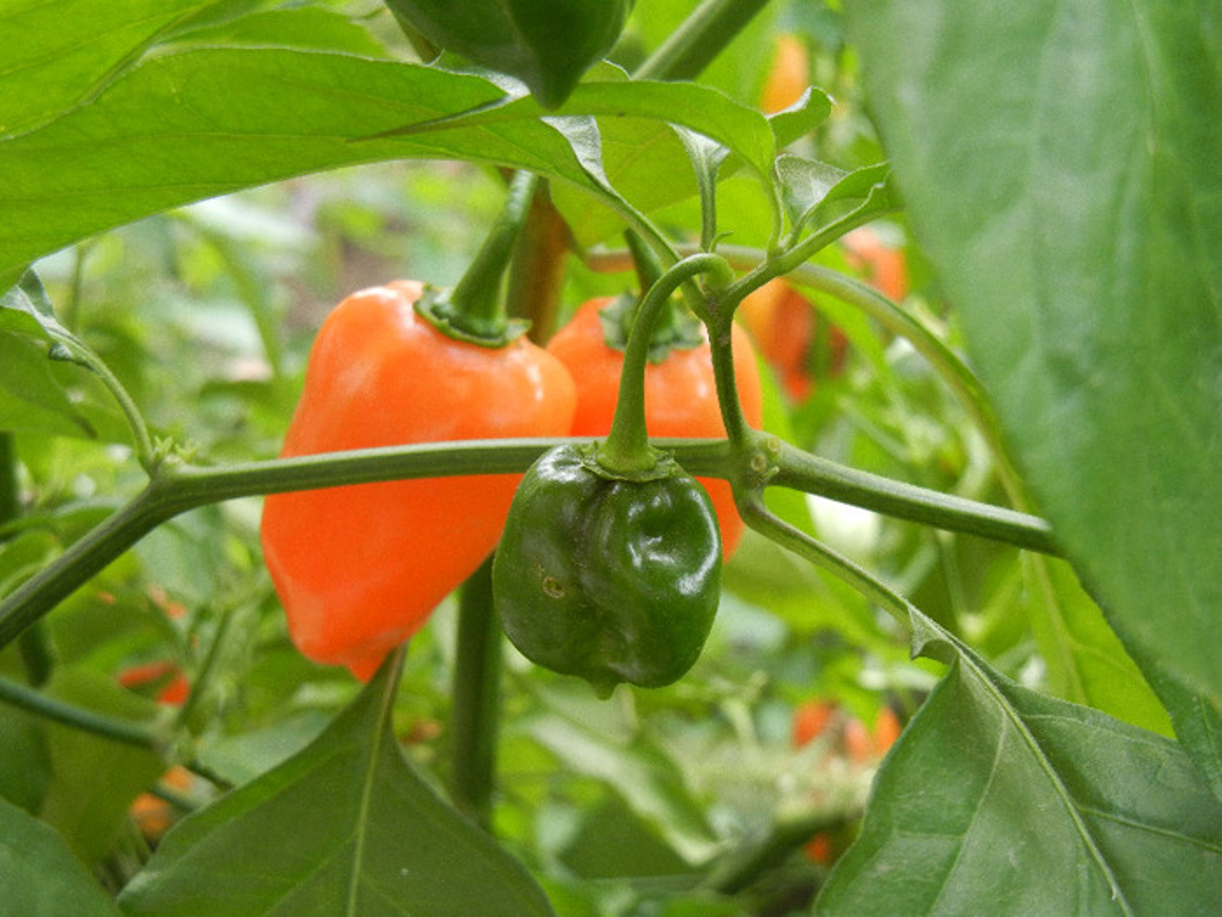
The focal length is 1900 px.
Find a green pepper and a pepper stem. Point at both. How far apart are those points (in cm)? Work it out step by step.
Green pepper: pixel (608, 570), depth: about 20.5 cm
Pepper stem: pixel (634, 365), depth: about 20.3 cm
Difference in the image plane: about 2.2 cm
Depth difference = 20.5 - 20.3 = 0.2 cm
Distance = sqrt(difference in the image plane^2 + depth difference^2) = sqrt(2.2^2 + 0.2^2) = 2.2 cm
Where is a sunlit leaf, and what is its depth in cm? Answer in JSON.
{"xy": [334, 837], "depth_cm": 24.6}
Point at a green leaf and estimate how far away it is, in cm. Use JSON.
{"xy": [643, 105], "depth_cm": 19.8}
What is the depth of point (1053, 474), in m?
0.15
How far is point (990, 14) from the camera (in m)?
0.16
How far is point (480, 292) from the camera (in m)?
0.26
